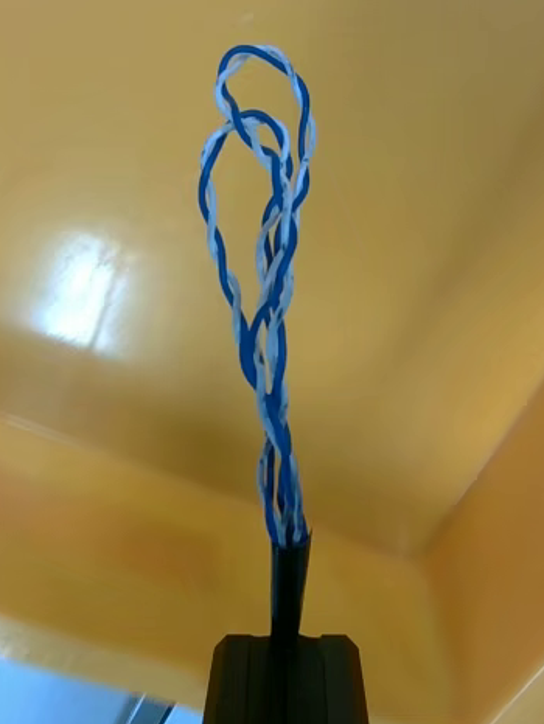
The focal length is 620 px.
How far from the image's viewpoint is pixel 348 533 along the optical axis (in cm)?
22.1

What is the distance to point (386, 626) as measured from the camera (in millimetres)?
195

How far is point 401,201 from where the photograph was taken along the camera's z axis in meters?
0.166

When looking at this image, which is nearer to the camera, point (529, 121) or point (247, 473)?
point (529, 121)

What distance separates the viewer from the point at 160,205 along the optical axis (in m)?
0.169

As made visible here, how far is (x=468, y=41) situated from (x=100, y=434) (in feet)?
0.516

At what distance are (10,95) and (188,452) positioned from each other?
117 millimetres

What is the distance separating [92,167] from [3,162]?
24 millimetres

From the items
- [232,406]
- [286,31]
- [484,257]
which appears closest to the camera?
[286,31]

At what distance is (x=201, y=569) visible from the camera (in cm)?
18.5

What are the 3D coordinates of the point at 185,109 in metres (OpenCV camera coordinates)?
(-0.022, -0.065, 0.158)

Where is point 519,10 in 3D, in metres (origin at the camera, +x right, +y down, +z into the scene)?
(0.060, -0.085, 0.144)

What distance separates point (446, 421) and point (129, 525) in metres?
0.105

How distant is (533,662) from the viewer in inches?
6.37

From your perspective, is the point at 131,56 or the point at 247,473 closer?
the point at 131,56

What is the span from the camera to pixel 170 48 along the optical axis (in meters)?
0.151

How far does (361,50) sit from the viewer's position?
150 mm

